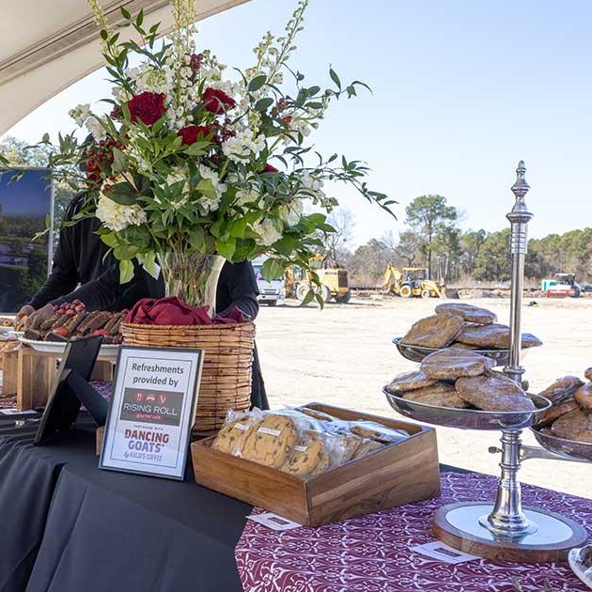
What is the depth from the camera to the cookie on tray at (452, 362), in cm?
83.8
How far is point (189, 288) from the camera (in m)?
1.34
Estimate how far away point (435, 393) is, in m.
0.82
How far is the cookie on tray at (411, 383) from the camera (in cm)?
85.8
